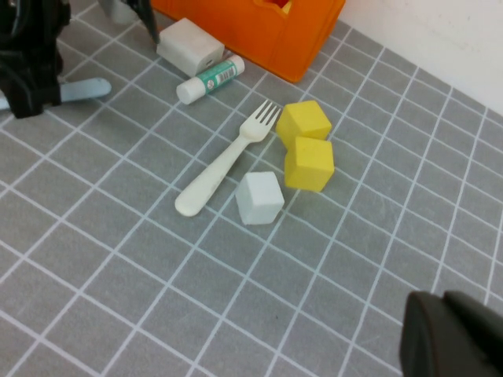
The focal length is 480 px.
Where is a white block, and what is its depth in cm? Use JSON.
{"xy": [185, 45], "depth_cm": 47.3}
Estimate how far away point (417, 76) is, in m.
0.59
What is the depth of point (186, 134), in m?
0.44
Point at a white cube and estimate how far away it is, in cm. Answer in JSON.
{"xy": [259, 196], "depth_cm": 37.8}
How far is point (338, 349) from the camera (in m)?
0.36
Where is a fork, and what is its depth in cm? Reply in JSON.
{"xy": [189, 203], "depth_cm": 39.0}
